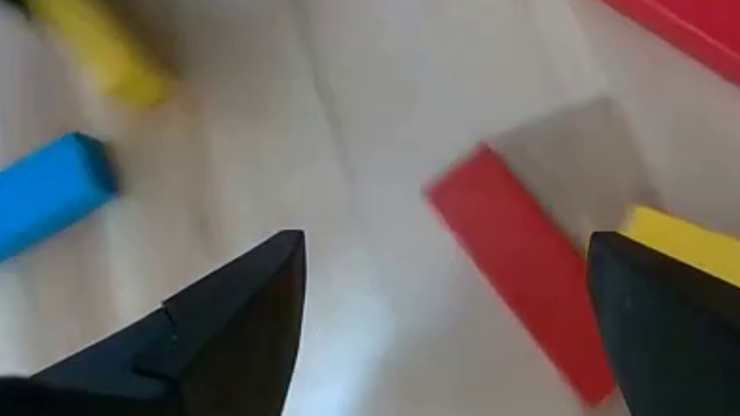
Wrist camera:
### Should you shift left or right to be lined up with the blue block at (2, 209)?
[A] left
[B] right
A

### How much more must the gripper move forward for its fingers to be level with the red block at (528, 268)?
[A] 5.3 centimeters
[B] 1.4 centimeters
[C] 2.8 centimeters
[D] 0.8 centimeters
A

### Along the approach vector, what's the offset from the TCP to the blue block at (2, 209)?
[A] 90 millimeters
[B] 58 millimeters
A

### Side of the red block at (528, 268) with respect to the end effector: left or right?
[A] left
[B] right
B

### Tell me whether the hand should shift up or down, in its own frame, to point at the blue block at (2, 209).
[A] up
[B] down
B

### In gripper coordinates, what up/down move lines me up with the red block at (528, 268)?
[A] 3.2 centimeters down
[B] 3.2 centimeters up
A

